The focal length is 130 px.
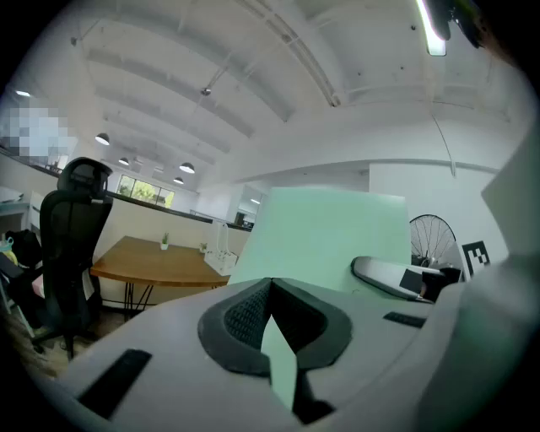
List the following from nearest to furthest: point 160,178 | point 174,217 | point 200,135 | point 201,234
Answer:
point 174,217 < point 201,234 < point 200,135 < point 160,178

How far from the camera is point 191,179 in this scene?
599.2cm

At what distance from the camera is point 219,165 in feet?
14.792

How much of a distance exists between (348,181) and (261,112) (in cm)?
286.7

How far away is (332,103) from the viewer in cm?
162.9

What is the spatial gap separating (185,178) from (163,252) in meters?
6.829

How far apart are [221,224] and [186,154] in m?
5.486

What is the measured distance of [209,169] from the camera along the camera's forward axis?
5326 mm

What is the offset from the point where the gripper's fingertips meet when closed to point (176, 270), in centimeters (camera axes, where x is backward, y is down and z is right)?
(-45.1, 24.1, -50.8)

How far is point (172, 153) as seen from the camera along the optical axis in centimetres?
432.2

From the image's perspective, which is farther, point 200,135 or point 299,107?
point 200,135

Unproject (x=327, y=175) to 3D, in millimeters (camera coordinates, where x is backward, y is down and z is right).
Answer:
(-3379, -1160, 1645)

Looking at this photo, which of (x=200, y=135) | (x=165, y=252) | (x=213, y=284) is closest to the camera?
(x=213, y=284)

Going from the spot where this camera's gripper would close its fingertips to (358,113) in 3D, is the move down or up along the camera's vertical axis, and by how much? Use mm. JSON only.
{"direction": "up", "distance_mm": 1600}

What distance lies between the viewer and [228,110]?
8.858 ft

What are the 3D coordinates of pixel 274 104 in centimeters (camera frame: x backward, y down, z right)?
(-218.6, -235.5, 9.1)

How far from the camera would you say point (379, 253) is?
12.4 cm

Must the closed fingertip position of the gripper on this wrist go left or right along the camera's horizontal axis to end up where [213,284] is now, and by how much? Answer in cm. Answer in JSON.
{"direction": "left", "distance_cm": 30.8}

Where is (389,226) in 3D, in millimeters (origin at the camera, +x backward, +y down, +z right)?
(-134, 15, 160)

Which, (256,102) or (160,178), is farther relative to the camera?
(160,178)

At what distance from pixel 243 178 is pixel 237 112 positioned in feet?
5.907

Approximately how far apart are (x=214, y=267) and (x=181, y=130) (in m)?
4.652

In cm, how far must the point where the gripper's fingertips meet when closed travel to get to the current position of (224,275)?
72.1

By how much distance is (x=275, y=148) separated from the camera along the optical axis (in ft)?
8.155

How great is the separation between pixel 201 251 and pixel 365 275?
1101mm

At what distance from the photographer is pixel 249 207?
466.0 centimetres
